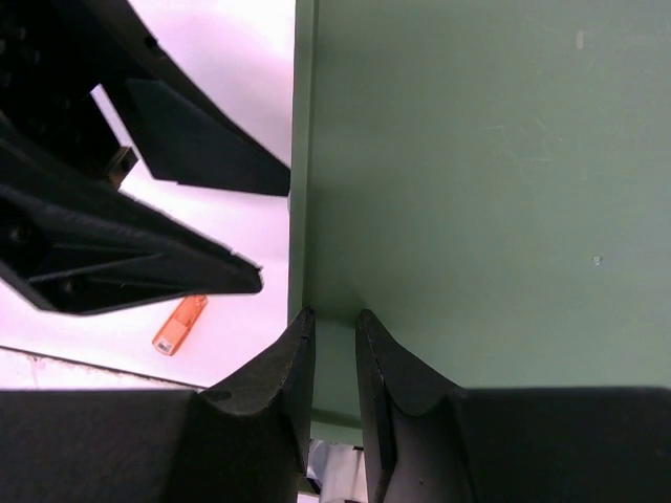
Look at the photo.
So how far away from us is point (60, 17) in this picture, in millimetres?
Point (60, 17) sits about 150 millimetres away.

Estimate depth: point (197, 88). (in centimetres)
Somewhere near 17.1 centimetres.

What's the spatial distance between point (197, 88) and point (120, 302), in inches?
My estimate is 3.6 inches.

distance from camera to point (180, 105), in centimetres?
About 16.6 centimetres from the camera.

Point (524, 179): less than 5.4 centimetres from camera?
No

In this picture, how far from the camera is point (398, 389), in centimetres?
Point (398, 389) sits about 7.7 centimetres away.

